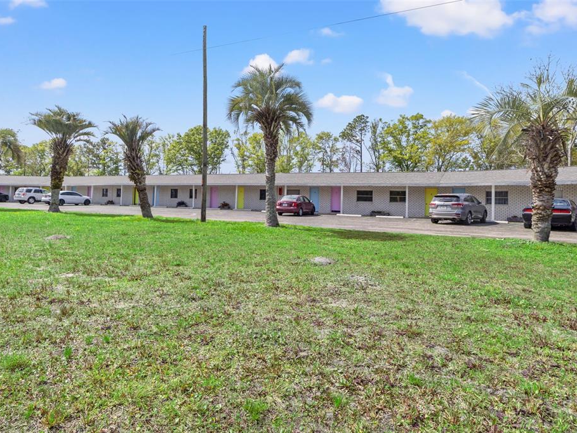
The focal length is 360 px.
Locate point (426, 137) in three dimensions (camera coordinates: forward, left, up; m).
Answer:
(41.21, -15.46, 8.89)

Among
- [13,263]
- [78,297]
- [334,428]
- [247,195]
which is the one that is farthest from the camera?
[247,195]

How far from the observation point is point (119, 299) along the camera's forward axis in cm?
472

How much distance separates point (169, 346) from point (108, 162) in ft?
223

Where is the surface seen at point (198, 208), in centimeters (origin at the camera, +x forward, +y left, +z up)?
(3532, 880, 78)

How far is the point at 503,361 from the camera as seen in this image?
3.28m

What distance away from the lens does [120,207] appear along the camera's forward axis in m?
36.1

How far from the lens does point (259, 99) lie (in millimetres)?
15808

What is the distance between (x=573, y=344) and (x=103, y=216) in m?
21.7

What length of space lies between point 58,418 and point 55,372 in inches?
26.5

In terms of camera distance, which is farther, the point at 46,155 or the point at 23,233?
the point at 46,155

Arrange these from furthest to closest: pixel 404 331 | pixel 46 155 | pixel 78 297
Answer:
1. pixel 46 155
2. pixel 78 297
3. pixel 404 331

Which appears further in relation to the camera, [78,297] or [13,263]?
[13,263]

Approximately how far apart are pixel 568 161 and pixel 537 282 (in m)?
33.7

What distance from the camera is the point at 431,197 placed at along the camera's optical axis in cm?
2759

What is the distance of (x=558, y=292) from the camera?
5753 millimetres

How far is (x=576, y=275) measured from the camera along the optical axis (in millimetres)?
7116

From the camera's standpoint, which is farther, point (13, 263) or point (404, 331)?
point (13, 263)

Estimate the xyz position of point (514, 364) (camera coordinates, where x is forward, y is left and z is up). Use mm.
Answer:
(3214, -1971, -1294)

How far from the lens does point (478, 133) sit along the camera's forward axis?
43.0ft

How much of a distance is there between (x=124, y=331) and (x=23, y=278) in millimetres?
3035

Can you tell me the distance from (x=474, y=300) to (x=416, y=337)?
1886mm

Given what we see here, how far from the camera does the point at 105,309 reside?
4307 millimetres
